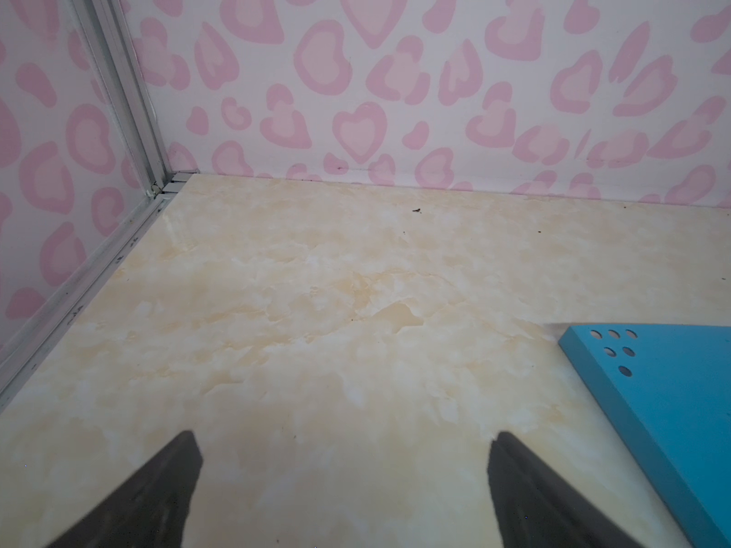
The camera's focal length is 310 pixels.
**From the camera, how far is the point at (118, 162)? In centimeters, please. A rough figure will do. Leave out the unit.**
37

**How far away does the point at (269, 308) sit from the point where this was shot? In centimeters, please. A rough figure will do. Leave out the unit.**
26

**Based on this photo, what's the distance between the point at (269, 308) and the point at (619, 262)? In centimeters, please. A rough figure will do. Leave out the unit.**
37

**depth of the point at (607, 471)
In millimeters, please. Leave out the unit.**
199

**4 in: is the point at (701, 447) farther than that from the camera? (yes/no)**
Yes

